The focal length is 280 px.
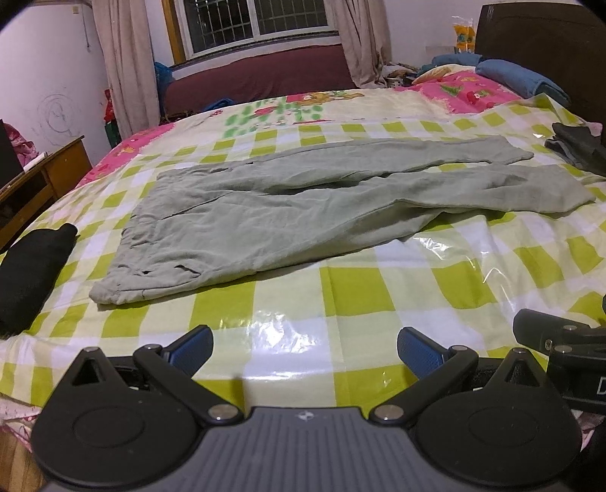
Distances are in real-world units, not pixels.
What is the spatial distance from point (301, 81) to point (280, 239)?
210.3cm

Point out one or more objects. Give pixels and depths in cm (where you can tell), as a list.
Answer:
- wooden cabinet (38, 181)
- folded black garment (30, 272)
- checked green-and-white sheet (352, 287): 22.0 cm

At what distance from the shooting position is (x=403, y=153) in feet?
1.478

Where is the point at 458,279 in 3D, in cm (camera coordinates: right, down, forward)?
(13.2, 1.3, 22.2)

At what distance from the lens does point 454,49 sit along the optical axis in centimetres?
135.8

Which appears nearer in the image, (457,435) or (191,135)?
(457,435)

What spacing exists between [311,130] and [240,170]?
24.3cm

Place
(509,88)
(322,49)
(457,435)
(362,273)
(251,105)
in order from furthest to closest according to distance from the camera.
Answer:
1. (322,49)
2. (251,105)
3. (509,88)
4. (362,273)
5. (457,435)

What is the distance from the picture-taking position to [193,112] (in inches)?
73.58

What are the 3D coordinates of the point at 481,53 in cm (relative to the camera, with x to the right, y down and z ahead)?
(92.9, -112.6, 96.4)

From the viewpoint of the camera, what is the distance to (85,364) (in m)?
0.069

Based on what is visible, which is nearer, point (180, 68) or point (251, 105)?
point (251, 105)

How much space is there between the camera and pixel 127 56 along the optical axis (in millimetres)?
1471

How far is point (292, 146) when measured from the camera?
536mm

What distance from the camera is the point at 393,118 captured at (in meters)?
0.665

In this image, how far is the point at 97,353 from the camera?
0.245 feet

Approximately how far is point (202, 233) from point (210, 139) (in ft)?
1.755

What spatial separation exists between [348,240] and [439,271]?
90 millimetres
